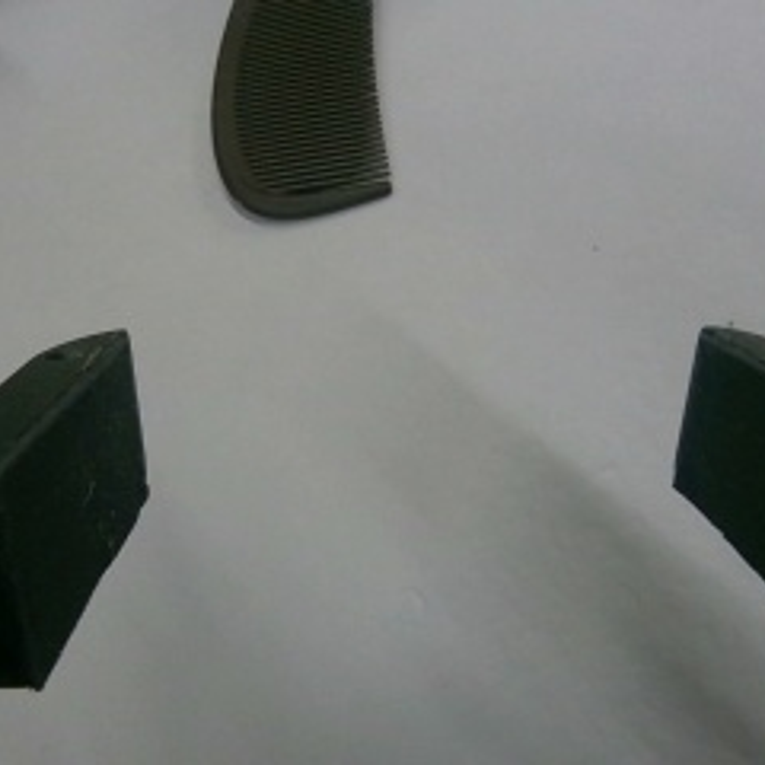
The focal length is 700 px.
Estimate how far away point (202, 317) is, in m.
0.182
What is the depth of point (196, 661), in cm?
14.0
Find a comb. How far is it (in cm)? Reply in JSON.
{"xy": [301, 151], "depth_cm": 19.5}
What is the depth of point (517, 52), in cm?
19.6
